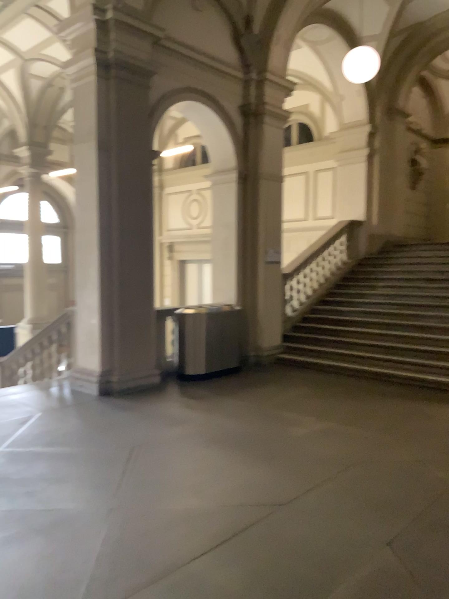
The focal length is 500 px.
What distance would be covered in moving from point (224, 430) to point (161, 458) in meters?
0.87

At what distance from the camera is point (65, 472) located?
383 centimetres

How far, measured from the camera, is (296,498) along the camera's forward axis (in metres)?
3.43

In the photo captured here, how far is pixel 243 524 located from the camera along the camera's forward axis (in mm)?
3088

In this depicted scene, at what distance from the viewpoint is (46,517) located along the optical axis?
316cm

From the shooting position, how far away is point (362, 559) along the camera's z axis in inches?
107

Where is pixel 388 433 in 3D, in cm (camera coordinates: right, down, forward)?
(155, 132, 472)

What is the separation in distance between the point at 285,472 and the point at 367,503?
69 centimetres

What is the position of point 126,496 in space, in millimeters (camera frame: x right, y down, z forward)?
(-667, 1393, 3445)

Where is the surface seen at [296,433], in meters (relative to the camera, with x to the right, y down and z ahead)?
(0.69, 1.32, 4.74)

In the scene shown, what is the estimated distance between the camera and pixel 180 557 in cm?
274

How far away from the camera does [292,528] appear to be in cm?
304

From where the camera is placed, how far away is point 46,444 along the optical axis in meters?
4.41

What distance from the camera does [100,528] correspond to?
3.02m
